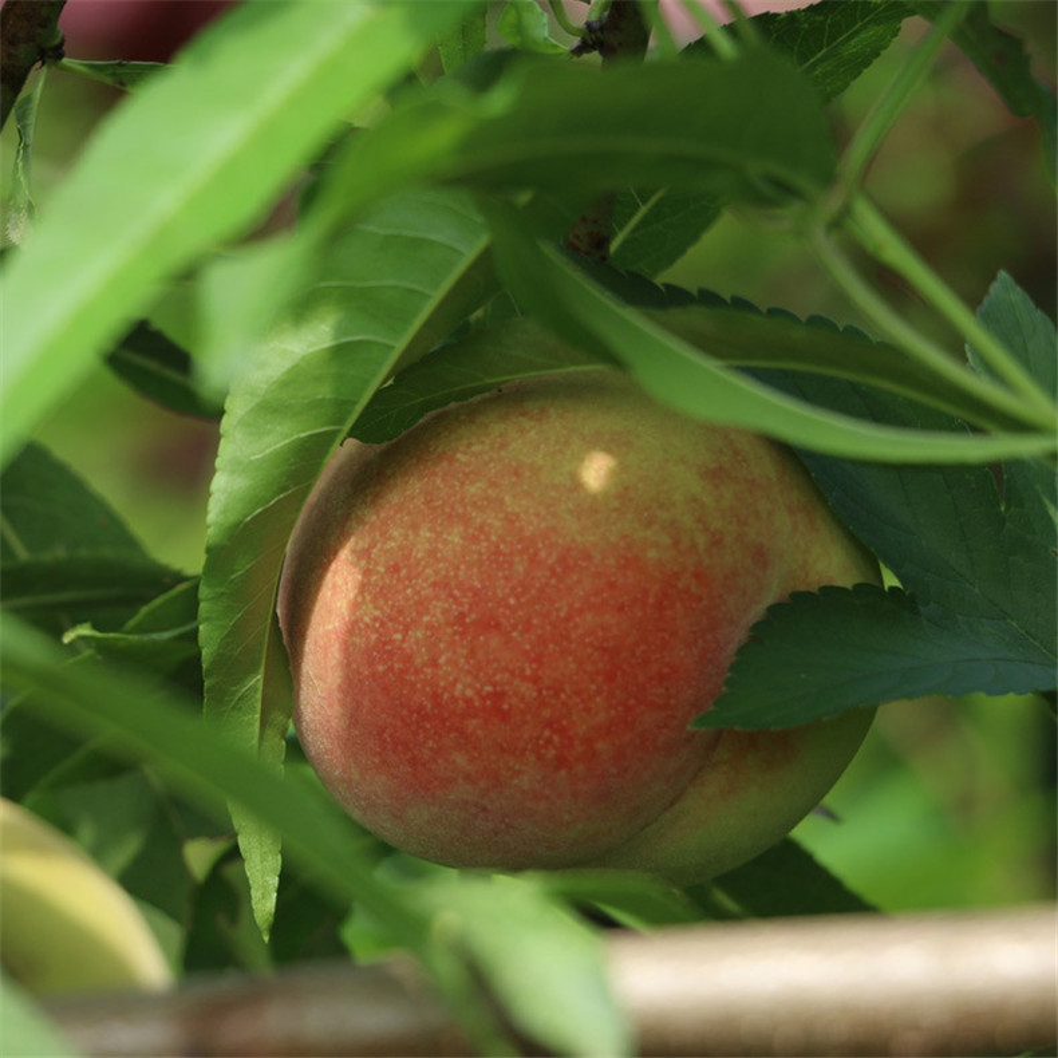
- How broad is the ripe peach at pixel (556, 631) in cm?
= 6.9
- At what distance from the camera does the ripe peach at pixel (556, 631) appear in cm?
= 26.7
